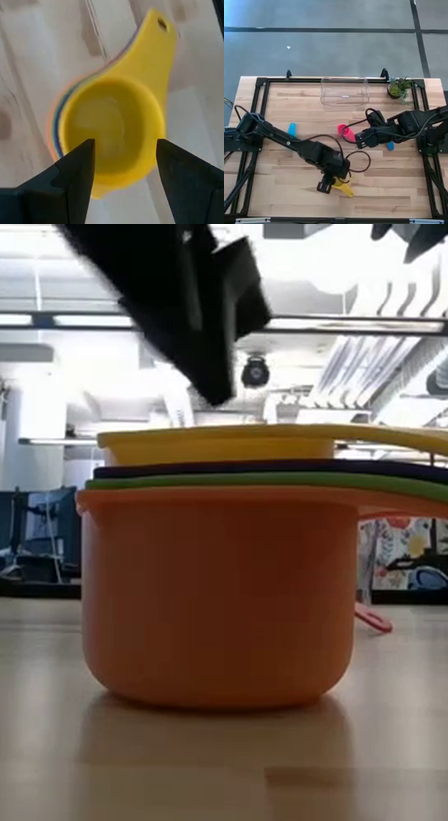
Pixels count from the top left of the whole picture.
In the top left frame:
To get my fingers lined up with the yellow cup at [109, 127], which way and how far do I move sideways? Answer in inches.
0.4 in to the left
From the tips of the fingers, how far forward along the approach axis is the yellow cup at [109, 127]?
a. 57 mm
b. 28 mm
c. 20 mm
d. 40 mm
d
